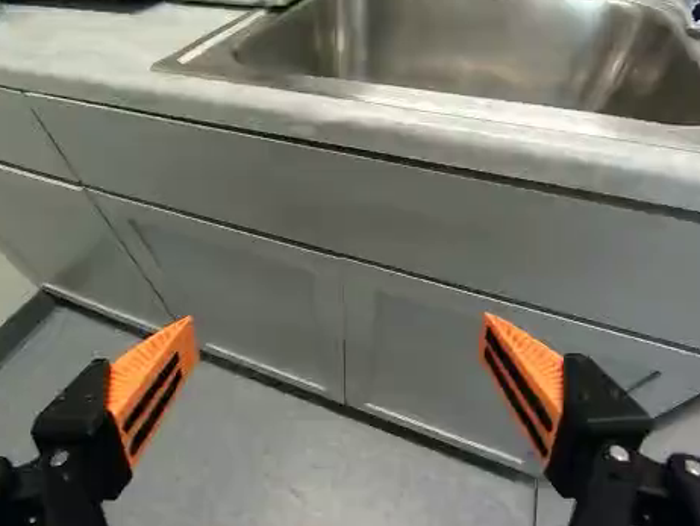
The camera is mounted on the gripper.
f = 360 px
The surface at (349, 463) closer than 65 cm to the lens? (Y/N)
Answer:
N.
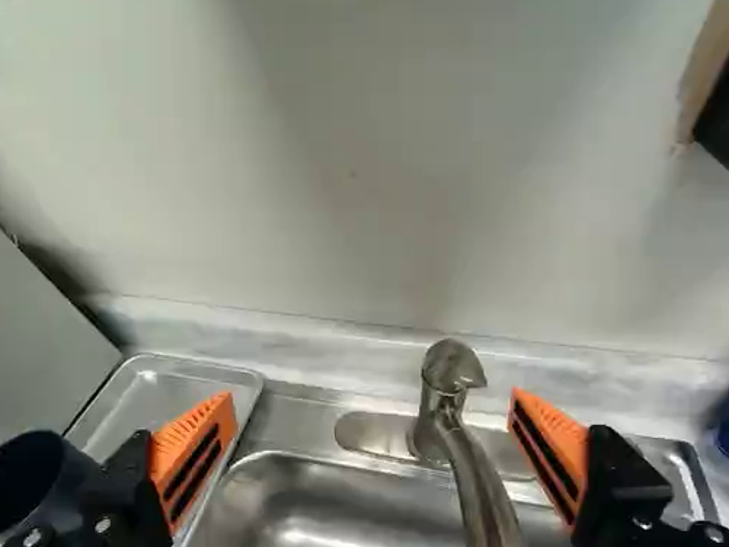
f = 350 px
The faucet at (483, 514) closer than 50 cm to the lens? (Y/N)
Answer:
Y.
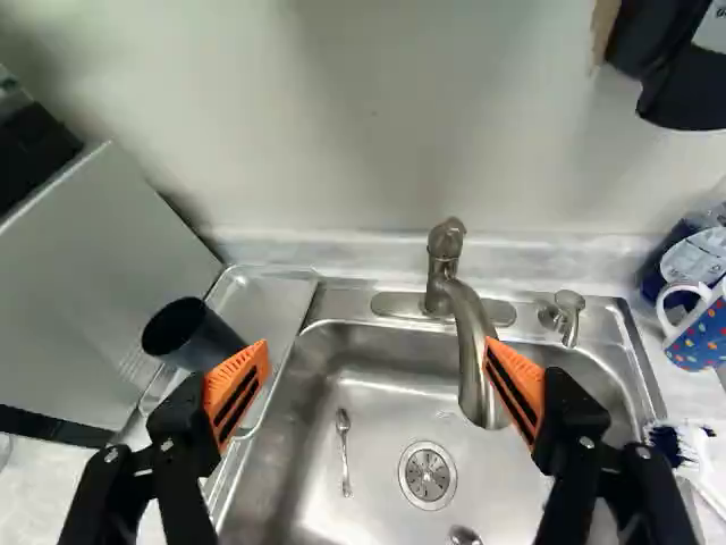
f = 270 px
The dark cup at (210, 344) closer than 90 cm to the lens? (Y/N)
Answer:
Y.
